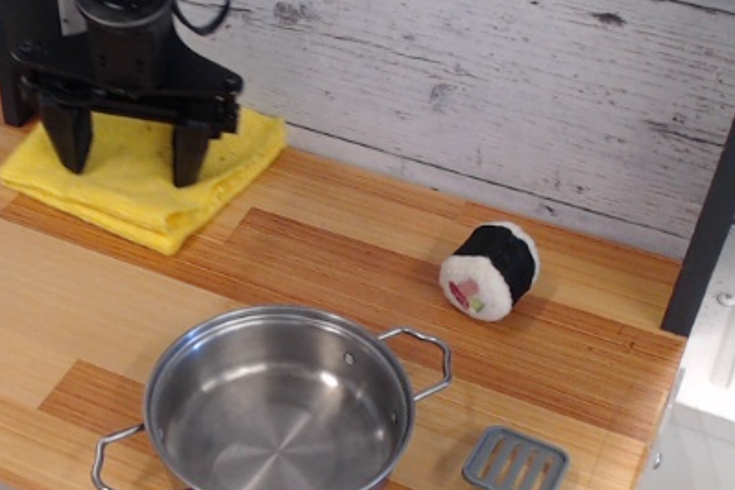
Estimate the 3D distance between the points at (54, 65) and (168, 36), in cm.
5.3
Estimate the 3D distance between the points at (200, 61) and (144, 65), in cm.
3.2
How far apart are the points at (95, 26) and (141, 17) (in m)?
0.026
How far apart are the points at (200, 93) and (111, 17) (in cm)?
5.7
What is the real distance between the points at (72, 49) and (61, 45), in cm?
0.6
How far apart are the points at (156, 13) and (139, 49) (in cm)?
2.3
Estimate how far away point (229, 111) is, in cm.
50.5
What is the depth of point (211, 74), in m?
0.497
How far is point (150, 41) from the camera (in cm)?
46.9
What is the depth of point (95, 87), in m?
0.516
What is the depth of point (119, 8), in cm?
45.4
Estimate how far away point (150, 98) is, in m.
0.513
